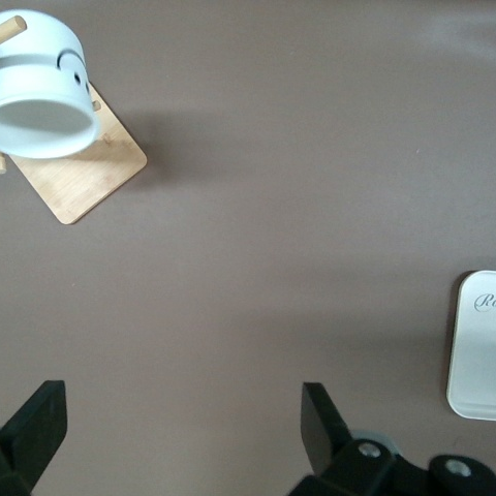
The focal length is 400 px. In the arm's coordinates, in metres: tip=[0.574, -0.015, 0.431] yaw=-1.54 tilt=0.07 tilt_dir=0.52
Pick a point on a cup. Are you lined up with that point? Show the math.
Cup: pixel (30, 85)
Going straight down, the gripper lands at: (213, 287)
Error right in the image ≈ -0.125 m
Error up in the image ≈ 0.187 m
Image right, in the arm's axes = (cos(yaw), sin(yaw)) = (cos(-1.54), sin(-1.54)) = (0.031, -1.000)
Image up, in the arm's axes = (-sin(yaw), cos(yaw)) = (1.000, 0.031)
Move = error right × image right + error up × image up = -0.125 × (0.031, -1.000) + 0.187 × (1.000, 0.031) = (0.183, 0.131) m
New position = tip + move = (0.574, -0.015) + (0.183, 0.131) = (0.757, 0.116) m
Distance to move = √(0.183² + 0.131²) = 0.225 m
Lined up (within 0.02 m)? 0.225 ≥ 0.02, so no
